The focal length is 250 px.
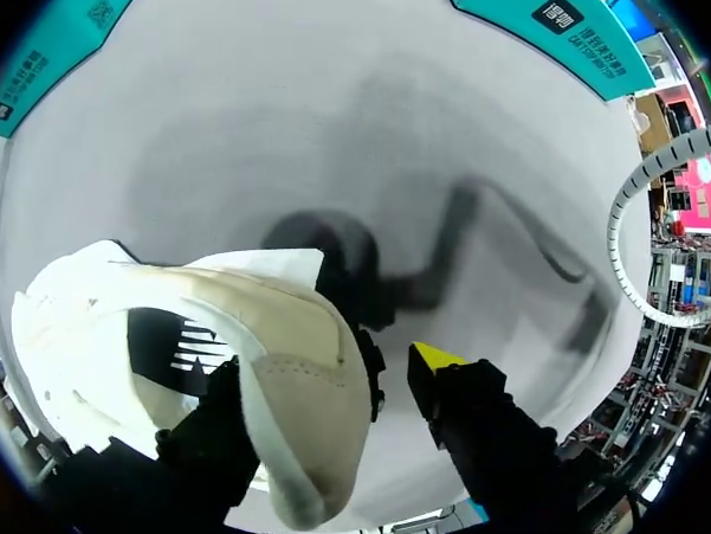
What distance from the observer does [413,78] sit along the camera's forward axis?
14.1 cm

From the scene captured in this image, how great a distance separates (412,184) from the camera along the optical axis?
0.150 metres

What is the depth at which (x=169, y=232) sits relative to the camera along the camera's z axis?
5.00 inches

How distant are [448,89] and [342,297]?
173mm

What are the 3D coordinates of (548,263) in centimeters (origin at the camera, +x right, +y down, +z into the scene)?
(17.6, -0.1, 18.0)

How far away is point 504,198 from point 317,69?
0.166m

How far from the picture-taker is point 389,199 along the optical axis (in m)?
0.149

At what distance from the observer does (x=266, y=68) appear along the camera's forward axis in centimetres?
12.3

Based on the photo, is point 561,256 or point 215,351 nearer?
point 215,351

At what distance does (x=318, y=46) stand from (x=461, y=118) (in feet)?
0.391

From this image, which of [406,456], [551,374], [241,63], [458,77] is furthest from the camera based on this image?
[551,374]

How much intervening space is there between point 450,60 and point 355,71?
0.087m

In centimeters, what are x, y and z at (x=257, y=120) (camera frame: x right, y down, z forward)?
(-6.2, -9.1, 12.9)

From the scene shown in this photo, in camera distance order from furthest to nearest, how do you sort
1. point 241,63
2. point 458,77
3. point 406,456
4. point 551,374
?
point 551,374 > point 406,456 > point 458,77 > point 241,63

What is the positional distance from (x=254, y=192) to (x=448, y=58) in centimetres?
18.8

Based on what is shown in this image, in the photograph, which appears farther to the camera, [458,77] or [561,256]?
[561,256]

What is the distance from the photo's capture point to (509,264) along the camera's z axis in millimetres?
170

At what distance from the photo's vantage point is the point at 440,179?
153 mm

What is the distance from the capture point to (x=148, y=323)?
0.387ft

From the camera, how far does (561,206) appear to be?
178 millimetres

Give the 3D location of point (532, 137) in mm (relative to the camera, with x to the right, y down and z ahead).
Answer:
(163, -116, 164)

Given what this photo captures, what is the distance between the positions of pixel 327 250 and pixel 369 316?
0.161 ft
